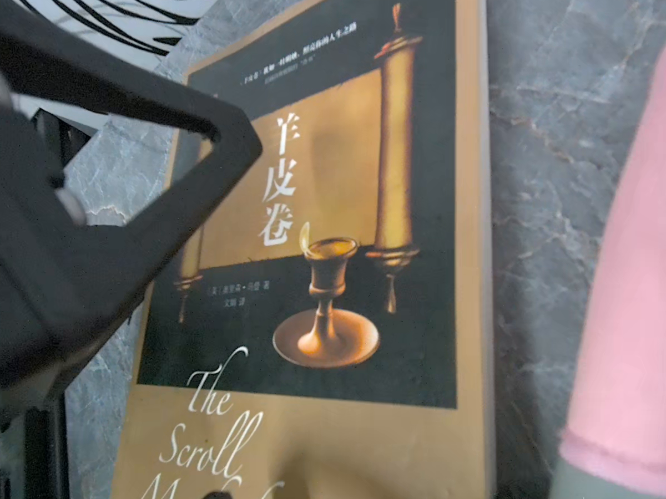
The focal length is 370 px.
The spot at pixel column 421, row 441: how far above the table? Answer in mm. Roughly 19 mm
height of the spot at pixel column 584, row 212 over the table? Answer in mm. Roughly 0 mm
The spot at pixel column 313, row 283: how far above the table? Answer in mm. Roughly 17 mm
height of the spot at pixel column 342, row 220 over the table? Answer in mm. Roughly 17 mm
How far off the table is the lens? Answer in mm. Roughly 113 mm
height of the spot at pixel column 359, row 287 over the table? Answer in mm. Roughly 18 mm
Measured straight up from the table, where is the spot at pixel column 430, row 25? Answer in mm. Roughly 20 mm
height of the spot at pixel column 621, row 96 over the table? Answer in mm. Roughly 0 mm
